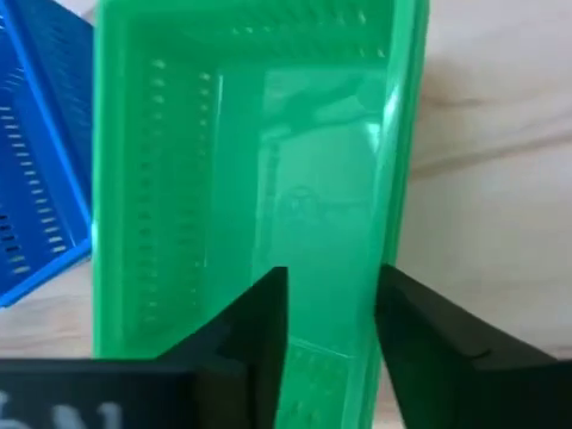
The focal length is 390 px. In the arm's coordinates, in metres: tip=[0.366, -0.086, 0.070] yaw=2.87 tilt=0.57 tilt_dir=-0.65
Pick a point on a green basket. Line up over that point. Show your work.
Green basket: pixel (257, 91)
Spot straight below the gripper: (405, 235)
Offset right in the image: about -0.059 m
Offset up in the image: about 0.063 m
Image right, in the arm's axes = (cos(yaw), sin(yaw)) = (cos(2.87), sin(2.87)) = (-0.963, 0.268)
Image up, in the arm's axes = (-sin(yaw), cos(yaw)) = (-0.268, -0.963)
Move = offset right * image right + offset up * image up = -0.059 * (-0.963, 0.268) + 0.063 * (-0.268, -0.963) = (0.040, -0.076) m
Target = tip + move = (0.366, -0.086) + (0.040, -0.076) = (0.406, -0.162) m
Length of the move = sqrt(0.040^2 + (-0.076)^2) = 0.086 m
Lined up to begin with (within 0.02 m)? 0.086 >= 0.02, so no
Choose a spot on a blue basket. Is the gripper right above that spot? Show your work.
Blue basket: pixel (0, 57)
Spot straight below the gripper: (405, 235)
Offset right in the image: about -0.239 m
Offset up in the image: about 0.095 m
Image right, in the arm's axes = (cos(yaw), sin(yaw)) = (cos(2.87), sin(2.87)) = (-0.963, 0.268)
Image up, in the arm's axes = (-sin(yaw), cos(yaw)) = (-0.268, -0.963)
Move = offset right * image right + offset up * image up = -0.239 * (-0.963, 0.268) + 0.095 * (-0.268, -0.963) = (0.205, -0.156) m
Target = tip + move = (0.366, -0.086) + (0.205, -0.156) = (0.571, -0.242) m
Length of the move = sqrt(0.205^2 + (-0.156)^2) = 0.258 m
Lined up (within 0.02 m)? 0.258 >= 0.02, so no
